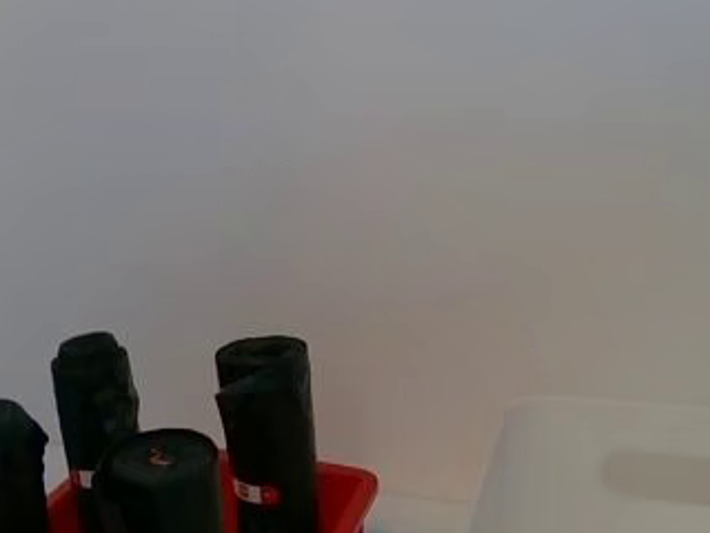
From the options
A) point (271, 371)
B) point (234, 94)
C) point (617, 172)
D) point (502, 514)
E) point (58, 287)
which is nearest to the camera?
point (271, 371)

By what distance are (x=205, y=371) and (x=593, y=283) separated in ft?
0.92

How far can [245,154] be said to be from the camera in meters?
0.57

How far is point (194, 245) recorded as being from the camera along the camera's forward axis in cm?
60.2

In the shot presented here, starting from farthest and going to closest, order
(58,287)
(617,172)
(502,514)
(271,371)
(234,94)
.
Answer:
(58,287)
(234,94)
(617,172)
(502,514)
(271,371)

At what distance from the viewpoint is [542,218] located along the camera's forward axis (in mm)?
531

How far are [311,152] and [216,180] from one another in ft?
0.23

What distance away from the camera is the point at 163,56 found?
22.59 inches

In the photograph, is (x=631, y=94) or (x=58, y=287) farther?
(x=58, y=287)

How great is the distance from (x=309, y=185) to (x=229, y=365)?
173 mm

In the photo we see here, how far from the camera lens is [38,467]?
1.219 ft

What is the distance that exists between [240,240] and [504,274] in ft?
0.58

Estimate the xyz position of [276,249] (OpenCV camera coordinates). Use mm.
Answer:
(-52, -10, 586)

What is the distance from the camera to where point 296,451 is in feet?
1.45

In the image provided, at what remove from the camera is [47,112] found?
1.991ft

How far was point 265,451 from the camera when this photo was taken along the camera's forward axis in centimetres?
43.4

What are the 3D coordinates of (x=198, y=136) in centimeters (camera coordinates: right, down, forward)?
(-10.2, -8.3, 58.1)

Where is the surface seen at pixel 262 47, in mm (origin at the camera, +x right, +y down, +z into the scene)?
(-56, -133, 553)

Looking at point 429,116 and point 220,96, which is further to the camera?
point 220,96

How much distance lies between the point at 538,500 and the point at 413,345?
133 millimetres

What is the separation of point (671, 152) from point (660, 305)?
0.09 metres

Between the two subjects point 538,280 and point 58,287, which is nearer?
point 538,280

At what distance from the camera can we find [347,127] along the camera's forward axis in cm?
55.1
